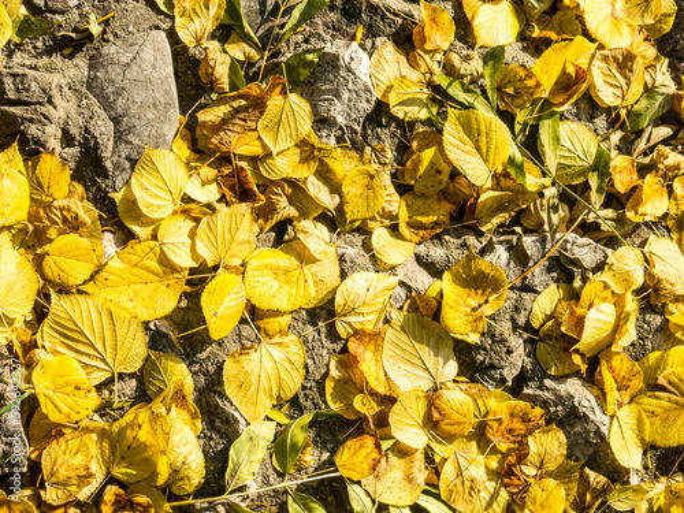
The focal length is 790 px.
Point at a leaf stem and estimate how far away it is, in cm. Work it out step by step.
Position in the image: (253, 491)
Edges: (167, 505), (339, 474)
Apparent span = sqrt((339 - 167)^2 + (505 - 474)^2) = 175 px
True span: about 11.6 cm
Depth = focal length * true span / apparent span = 790 * 11.6 / 175 = 52.4 cm
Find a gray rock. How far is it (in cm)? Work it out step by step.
Position in the image: (136, 97)
Edges: (122, 186), (138, 34)
Apparent span = sqrt((138 - 122)^2 + (186 - 34)^2) = 153 px
True span: about 10.5 cm
Depth = focal length * true span / apparent span = 790 * 10.5 / 153 = 54.2 cm
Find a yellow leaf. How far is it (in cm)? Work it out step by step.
Position in the image: (93, 335)
Edges: (48, 315), (145, 357)
Apparent span = sqrt((145 - 48)^2 + (357 - 315)^2) = 106 px
True span: about 6.9 cm
Depth = focal length * true span / apparent span = 790 * 6.9 / 106 = 51.4 cm
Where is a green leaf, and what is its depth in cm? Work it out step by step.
Position in the image: (248, 453)
Edges: (227, 493), (267, 420)
Apparent span = sqrt((267 - 227)^2 + (493 - 420)^2) = 83 px
True span: about 5.5 cm
Depth = focal length * true span / apparent span = 790 * 5.5 / 83 = 52.3 cm
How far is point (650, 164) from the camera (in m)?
0.662
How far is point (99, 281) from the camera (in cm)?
51.6
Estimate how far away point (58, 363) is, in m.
0.497
